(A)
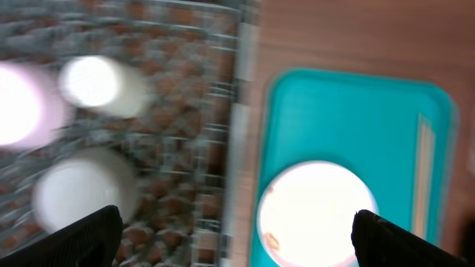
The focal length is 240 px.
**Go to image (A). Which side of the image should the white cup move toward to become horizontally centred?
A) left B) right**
B)

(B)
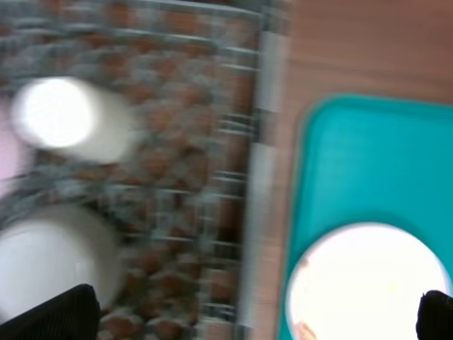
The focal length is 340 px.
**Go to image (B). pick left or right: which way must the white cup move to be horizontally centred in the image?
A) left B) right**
B)

